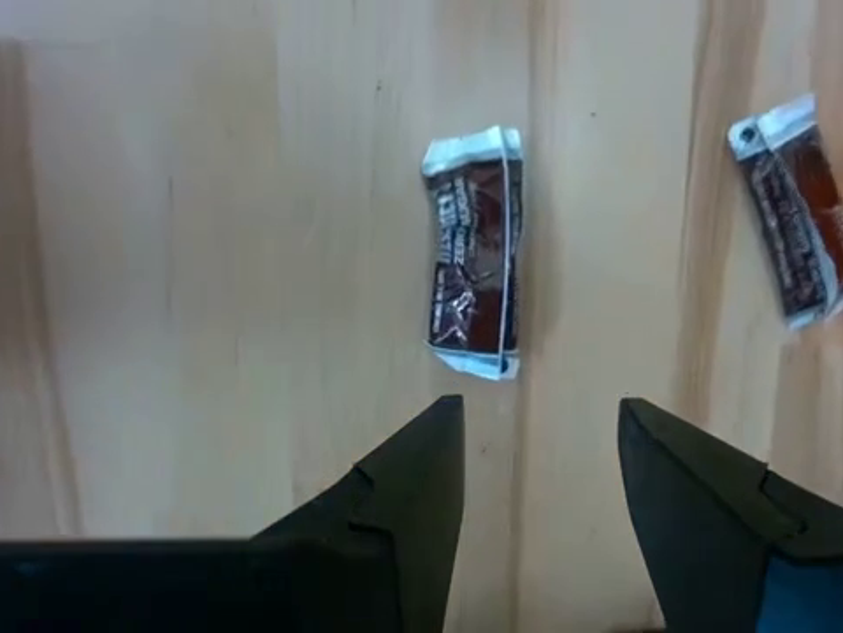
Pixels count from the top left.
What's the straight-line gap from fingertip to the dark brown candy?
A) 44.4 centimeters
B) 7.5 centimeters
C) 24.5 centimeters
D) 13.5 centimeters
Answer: B) 7.5 centimeters
